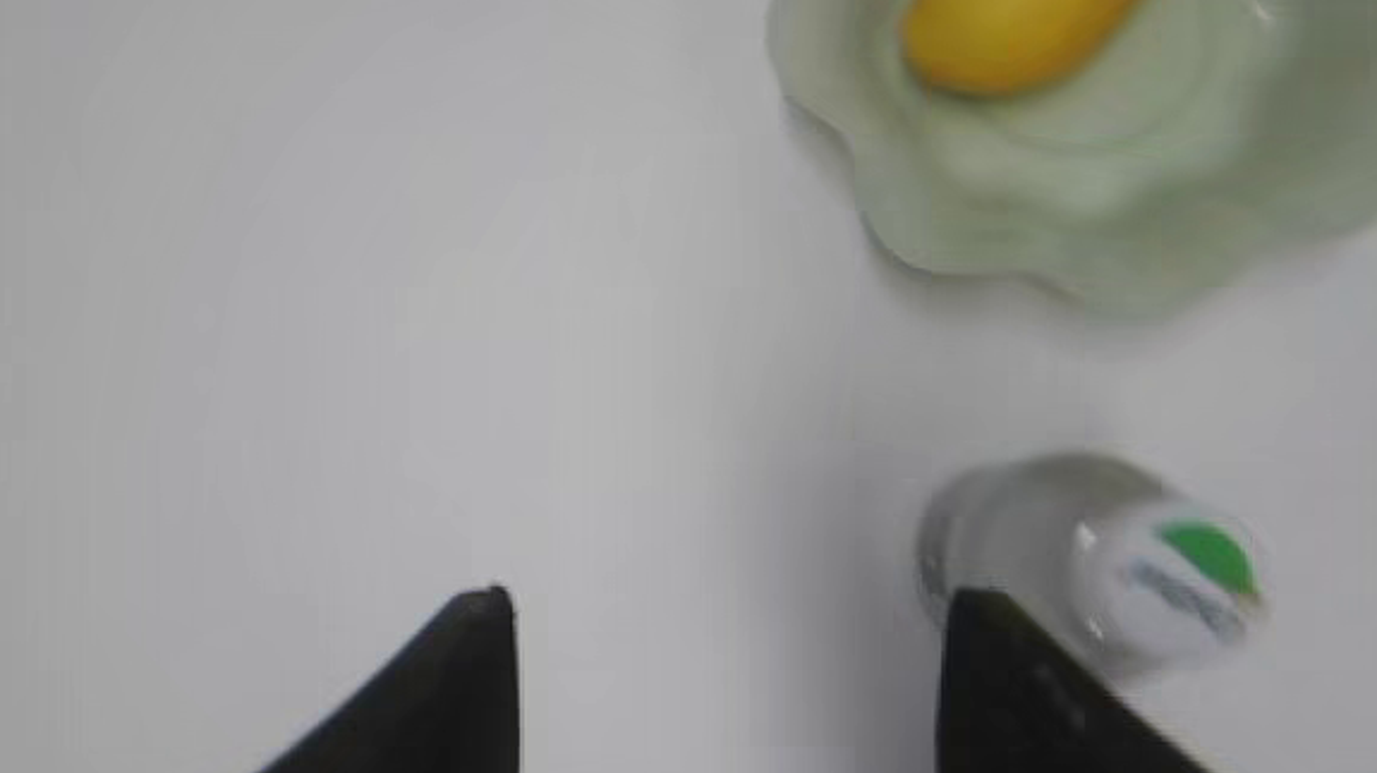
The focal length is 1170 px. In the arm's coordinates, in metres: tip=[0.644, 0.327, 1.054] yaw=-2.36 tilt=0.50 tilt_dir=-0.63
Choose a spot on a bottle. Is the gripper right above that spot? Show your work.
Bottle: pixel (1141, 580)
Going straight down, the gripper lands at: (783, 568)
Gap right in the image ~ 0.070 m
Gap up in the image ~ 0.008 m
Image right, in the arm's axes = (cos(yaw), sin(yaw)) = (cos(-2.36), sin(-2.36)) = (-0.710, -0.704)
Image up, in the arm's axes = (-sin(yaw), cos(yaw)) = (0.704, -0.710)
Move = gap right * image right + gap up * image up = 0.070 * (-0.710, -0.704) + 0.008 * (0.704, -0.710) = (-0.044, -0.055) m
Goal = tip + move = (0.644, 0.327) + (-0.044, -0.055) = (0.600, 0.272) m
Length of the move = sqrt((-0.044)**2 + (-0.055)**2) = 0.070 m
Lined up (within 0.02 m)? 0.070 >= 0.02, so no
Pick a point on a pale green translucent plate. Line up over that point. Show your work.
Pale green translucent plate: pixel (1253, 116)
Going straight down, the gripper lands at: (783, 568)
Gap right in the image ~ 0.153 m
Gap up in the image ~ 0.150 m
Image right, in the arm's axes = (cos(yaw), sin(yaw)) = (cos(-2.36), sin(-2.36)) = (-0.710, -0.704)
Image up, in the arm's axes = (-sin(yaw), cos(yaw)) = (0.704, -0.710)
Move = gap right * image right + gap up * image up = 0.153 * (-0.710, -0.704) + 0.150 * (0.704, -0.710) = (-0.003, -0.214) m
Goal = tip + move = (0.644, 0.327) + (-0.003, -0.214) = (0.641, 0.113) m
Length of the move = sqrt((-0.003)**2 + (-0.214)**2) = 0.214 m
Already lined up (within 0.02 m)? 0.214 >= 0.02, so no
